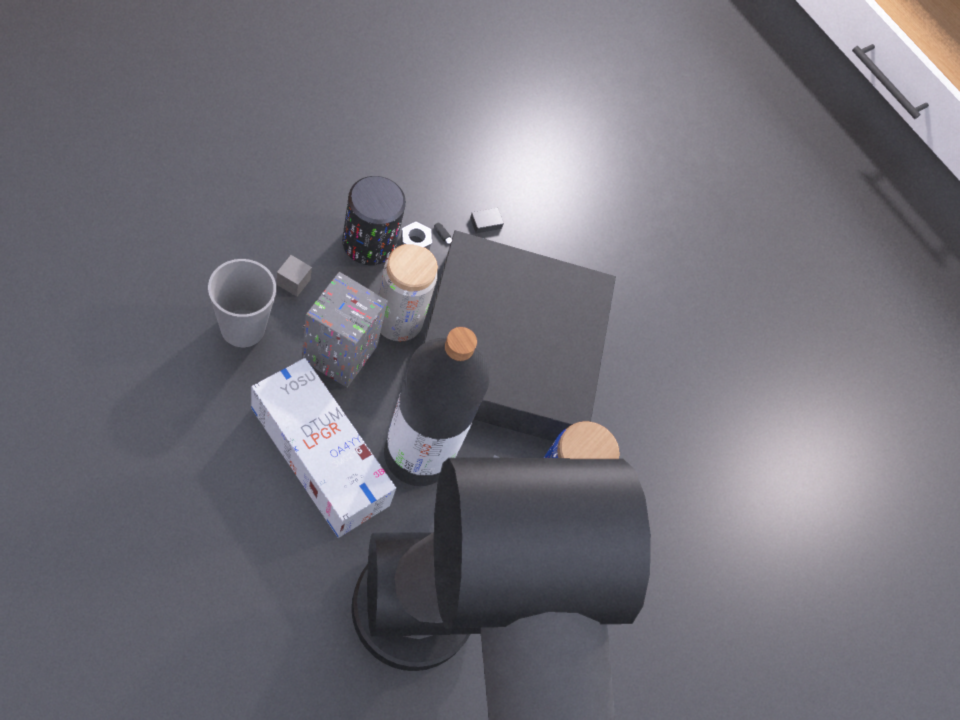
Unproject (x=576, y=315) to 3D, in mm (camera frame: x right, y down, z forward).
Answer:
(127, -58, 1394)

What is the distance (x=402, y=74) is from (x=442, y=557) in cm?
106.2

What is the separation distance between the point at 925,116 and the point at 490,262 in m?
0.70

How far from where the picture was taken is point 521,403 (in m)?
1.32

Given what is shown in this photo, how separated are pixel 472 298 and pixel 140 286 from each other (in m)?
0.43

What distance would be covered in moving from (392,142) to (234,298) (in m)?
0.36

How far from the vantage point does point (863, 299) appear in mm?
1577

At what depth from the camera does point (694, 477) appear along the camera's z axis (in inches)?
54.82

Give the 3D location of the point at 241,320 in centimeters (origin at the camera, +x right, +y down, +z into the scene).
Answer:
(-28.4, -4.7, 126.6)

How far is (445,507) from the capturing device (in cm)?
69.4

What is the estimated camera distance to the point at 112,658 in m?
1.16

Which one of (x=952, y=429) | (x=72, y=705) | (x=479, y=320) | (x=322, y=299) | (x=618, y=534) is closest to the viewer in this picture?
(x=618, y=534)

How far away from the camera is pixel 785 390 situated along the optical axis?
4.854 feet

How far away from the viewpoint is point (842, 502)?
1.42 meters

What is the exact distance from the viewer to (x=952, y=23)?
1707 millimetres

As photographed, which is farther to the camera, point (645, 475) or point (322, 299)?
point (645, 475)

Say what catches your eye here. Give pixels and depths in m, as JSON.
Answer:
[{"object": "block", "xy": [486, 220], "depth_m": 1.492}, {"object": "bottle", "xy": [436, 406], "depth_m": 1.107}]

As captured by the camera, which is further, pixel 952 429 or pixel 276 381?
pixel 952 429
